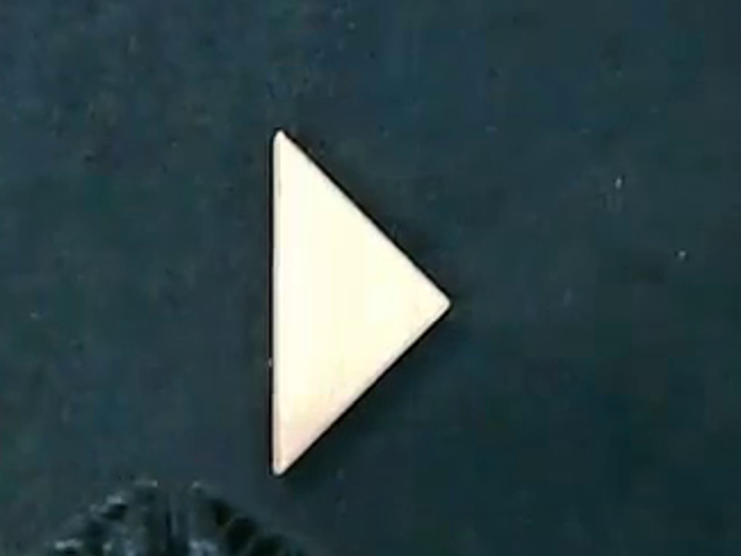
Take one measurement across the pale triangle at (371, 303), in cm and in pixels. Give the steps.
True span: about 2.6 cm
Edge pixels: (272, 303), (450, 303)
Span in pixels = 450 - 272 = 178 px
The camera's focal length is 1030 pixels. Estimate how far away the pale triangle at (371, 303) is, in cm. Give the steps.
Depth = focal length * true span / span in pixels = 1030 * 2.6 / 178 = 15.0 cm
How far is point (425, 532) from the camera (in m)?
0.159
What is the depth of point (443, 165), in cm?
15.9
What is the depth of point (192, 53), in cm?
15.7
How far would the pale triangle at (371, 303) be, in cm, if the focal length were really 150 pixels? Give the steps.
Depth = focal length * true span / span in pixels = 150 * 2.6 / 178 = 2.2 cm
